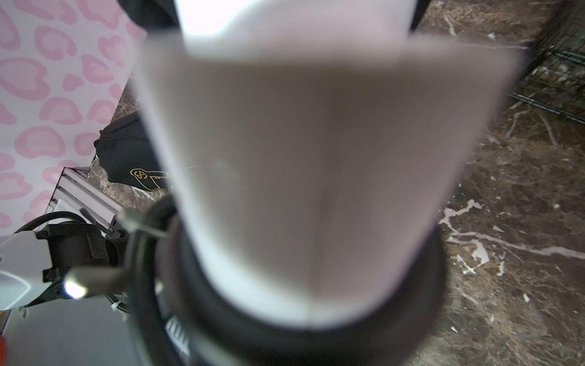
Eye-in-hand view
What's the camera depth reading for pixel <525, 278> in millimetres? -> 228 millimetres
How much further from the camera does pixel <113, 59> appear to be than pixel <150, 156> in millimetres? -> 173 millimetres
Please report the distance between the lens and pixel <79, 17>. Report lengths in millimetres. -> 421 millimetres
